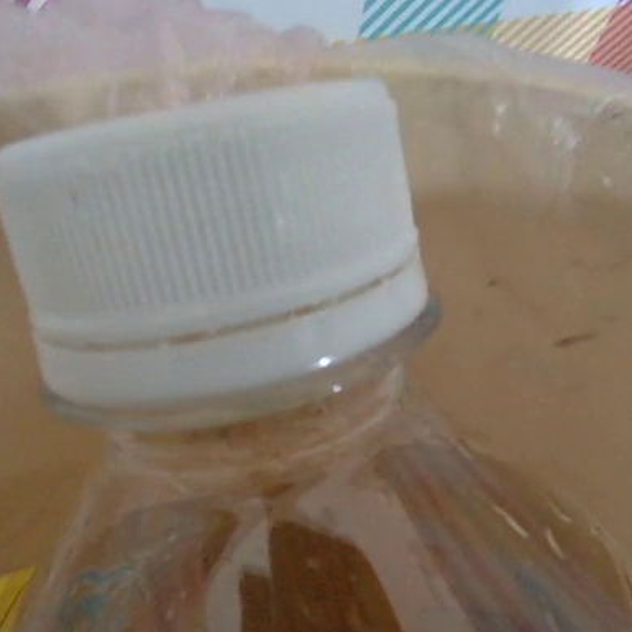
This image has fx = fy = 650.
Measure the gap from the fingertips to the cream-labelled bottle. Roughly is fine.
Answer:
The fingertips are 0.03 metres from the cream-labelled bottle.
